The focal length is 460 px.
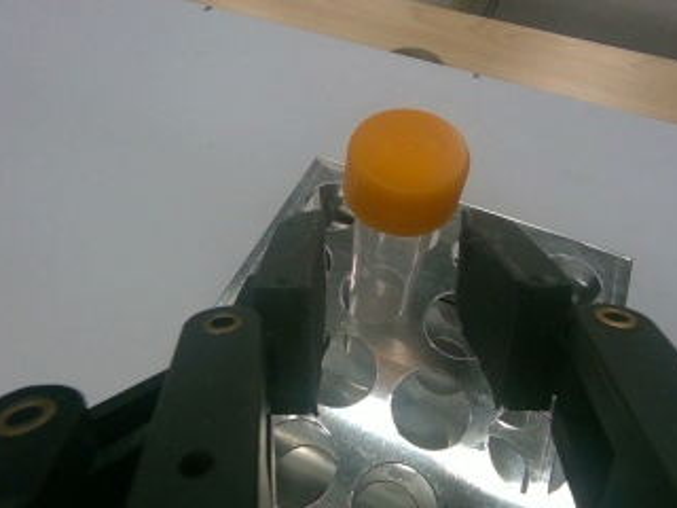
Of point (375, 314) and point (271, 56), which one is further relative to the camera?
point (271, 56)

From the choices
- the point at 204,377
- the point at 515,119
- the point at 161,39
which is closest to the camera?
the point at 204,377

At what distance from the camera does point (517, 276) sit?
75mm

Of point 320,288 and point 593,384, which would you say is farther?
point 320,288

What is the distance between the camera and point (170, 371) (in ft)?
0.207

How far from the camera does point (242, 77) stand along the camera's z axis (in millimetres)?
296

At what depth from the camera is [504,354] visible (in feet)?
0.256

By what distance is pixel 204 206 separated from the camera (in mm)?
239

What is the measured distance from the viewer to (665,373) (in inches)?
2.32

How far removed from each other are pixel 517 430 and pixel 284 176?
180mm

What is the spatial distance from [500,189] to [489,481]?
0.557 feet

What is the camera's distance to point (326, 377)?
0.374 ft

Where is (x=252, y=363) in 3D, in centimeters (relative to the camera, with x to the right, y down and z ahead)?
(-1.2, 1.5, 6.4)

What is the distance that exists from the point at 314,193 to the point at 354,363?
0.054m

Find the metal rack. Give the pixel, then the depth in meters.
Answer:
(419,424), 0.107 meters

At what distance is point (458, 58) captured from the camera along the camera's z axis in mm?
333

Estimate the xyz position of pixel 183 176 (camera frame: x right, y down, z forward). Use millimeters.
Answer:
(-83, -41, 251)

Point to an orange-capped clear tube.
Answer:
(409, 172)

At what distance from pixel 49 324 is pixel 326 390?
154 mm
